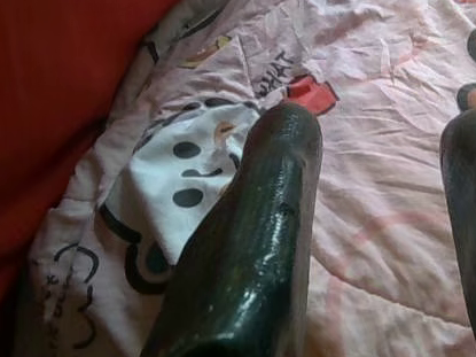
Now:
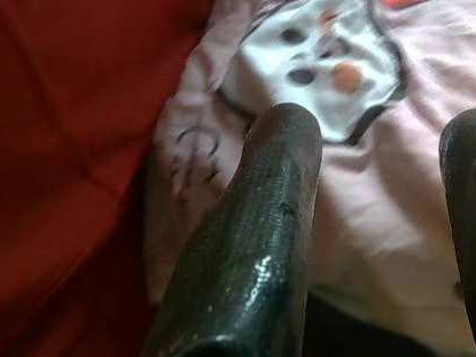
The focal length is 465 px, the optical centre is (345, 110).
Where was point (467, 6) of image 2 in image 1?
[358, 122]
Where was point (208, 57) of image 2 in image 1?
[99, 162]
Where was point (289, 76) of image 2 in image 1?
[177, 195]
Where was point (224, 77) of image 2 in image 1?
[110, 191]
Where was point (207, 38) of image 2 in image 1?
[102, 139]
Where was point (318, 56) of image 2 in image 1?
[209, 173]
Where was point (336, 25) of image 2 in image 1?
[230, 139]
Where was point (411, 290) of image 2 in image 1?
out of view
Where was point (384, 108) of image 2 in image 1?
hidden
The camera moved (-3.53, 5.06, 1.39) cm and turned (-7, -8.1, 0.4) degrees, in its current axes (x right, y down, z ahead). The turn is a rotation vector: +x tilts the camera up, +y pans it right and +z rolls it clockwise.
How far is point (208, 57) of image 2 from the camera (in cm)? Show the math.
Match in image 1: (99, 162)
Lens distortion: small
With the camera's turn undone = (99, 162) rotated by (7, 8.1, -0.4) degrees = (179, 105)
Shift in y = 105 - 57 = 48 px
Pixels from centre = 105 - 110 = -5 px
Depth = (focal length · move down - pixels from centre · move ahead) / shift = (465 · 5.06 - (-5) · 1.39) / 48 = (2352.9 - (-6.95)) / 48 = 2359.85 / 48 = 49.2 cm
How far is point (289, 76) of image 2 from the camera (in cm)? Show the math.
Match in image 1: (177, 195)
Lens distortion: small
With the camera's turn undone = (177, 195) rotated by (7, 8.1, -0.4) degrees = (250, 136)
Shift in y = 136 - 76 = 60 px
Pixels from centre = 136 - 110 = 26 px
Depth = (focal length · move down - pixels from centre · move ahead) / shift = (465 · 5.06 - 26 · 1.39) / 60 = (2352.9 - 36.14) / 60 = 2316.76 / 60 = 38.6 cm
